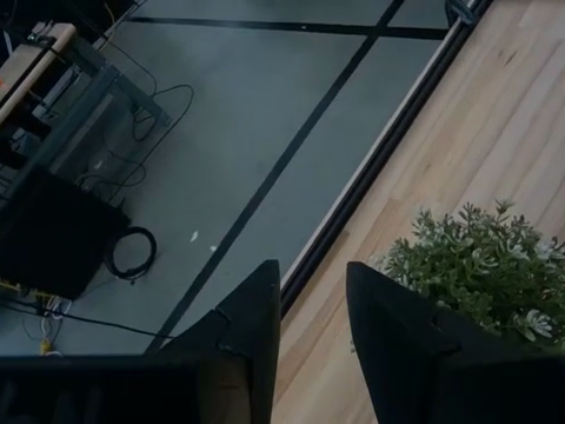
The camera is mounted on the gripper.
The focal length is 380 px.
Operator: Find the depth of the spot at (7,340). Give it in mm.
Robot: 2574
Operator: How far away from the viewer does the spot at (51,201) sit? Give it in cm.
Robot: 212.0
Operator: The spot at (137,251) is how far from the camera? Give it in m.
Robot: 2.282
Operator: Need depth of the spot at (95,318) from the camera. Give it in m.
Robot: 2.229
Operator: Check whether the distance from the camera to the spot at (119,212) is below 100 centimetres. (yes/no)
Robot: no
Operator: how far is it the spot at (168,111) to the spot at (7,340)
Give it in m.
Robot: 2.003
